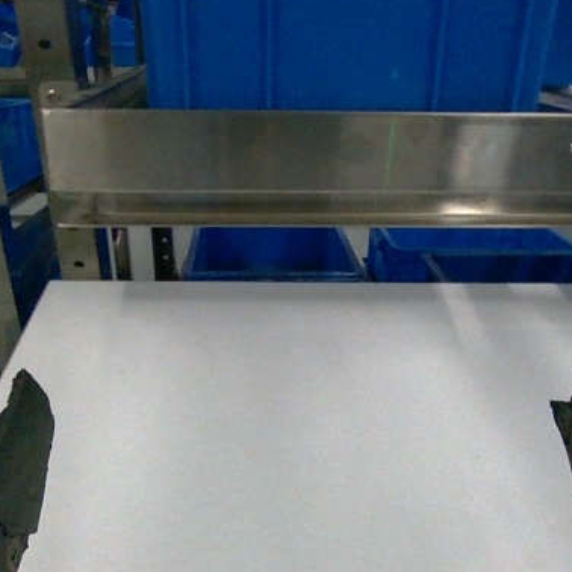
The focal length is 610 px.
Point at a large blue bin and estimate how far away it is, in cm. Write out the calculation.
Location: (323, 6)
Opposite edges: (140, 3), (555, 7)
Apparent size = sqrt((555 - 140)^2 + (7 - 3)^2) = 415 px
True size ≈ 32.9 cm
Depth = focal length * true size / apparent size = 610 * 32.9 / 415 = 48.4 cm
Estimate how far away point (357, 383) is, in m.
0.490
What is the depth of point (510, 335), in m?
0.547
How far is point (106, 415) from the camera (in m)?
0.457
